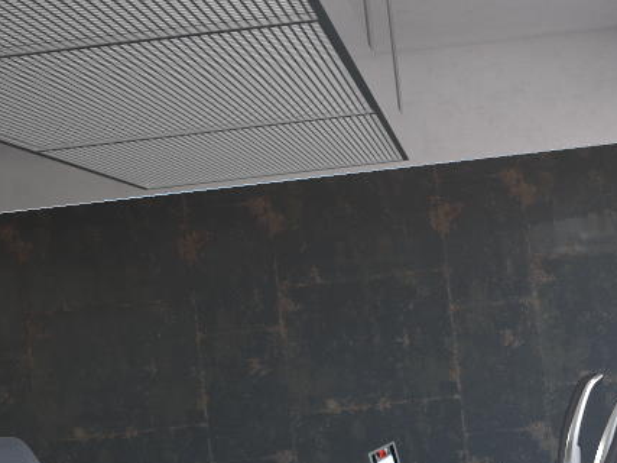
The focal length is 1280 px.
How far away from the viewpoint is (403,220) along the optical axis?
357 inches

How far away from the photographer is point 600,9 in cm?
828

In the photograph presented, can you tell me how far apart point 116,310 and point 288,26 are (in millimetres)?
6087

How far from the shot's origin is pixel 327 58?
3.94 meters

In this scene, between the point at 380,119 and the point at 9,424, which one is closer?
the point at 380,119

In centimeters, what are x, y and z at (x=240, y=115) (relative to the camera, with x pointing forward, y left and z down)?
(483, 25, -43)

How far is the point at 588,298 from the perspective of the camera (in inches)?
348

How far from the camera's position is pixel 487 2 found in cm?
782

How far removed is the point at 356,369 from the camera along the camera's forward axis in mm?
9050

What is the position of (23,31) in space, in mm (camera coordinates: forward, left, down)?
(3283, 692, -491)

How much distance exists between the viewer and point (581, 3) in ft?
26.5

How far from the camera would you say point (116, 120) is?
4.71m

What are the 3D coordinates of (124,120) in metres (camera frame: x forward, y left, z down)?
(4.72, 0.65, -0.39)

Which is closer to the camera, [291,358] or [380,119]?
[380,119]

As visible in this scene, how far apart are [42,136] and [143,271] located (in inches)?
175

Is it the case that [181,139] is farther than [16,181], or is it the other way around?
[16,181]

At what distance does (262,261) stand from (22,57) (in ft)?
18.6

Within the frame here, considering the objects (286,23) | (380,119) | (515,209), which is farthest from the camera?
(515,209)

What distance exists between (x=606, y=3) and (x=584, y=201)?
4.83 ft

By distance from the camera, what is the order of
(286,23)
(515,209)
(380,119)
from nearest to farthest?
1. (286,23)
2. (380,119)
3. (515,209)

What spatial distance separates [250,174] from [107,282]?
297cm

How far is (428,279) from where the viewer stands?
9.02m

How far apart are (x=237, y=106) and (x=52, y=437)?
529 centimetres
